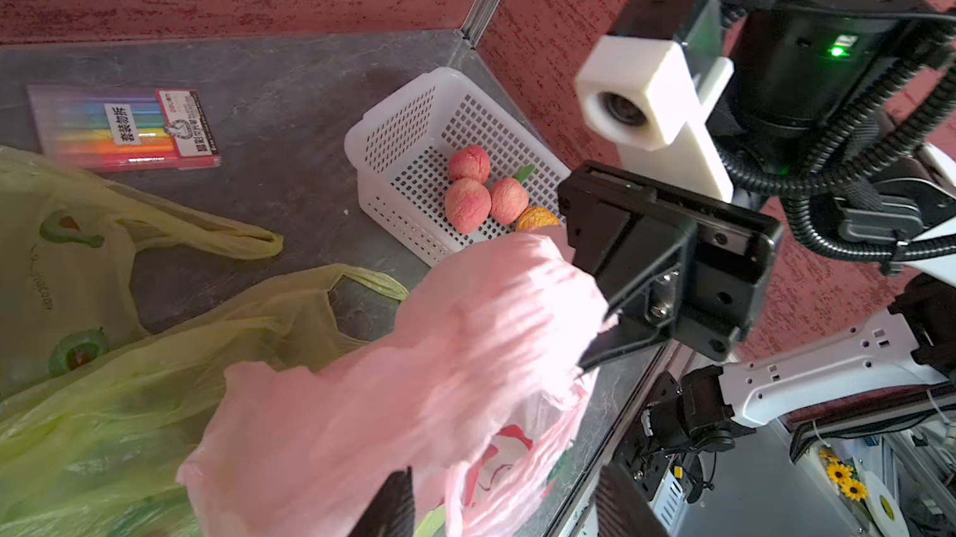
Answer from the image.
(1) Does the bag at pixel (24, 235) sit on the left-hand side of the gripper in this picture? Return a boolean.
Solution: True
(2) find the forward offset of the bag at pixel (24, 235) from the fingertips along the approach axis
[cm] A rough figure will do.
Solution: 23
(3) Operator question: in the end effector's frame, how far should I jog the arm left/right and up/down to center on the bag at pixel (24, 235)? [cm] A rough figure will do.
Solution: 37 to the left / 5 down
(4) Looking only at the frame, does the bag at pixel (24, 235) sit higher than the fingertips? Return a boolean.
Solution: True
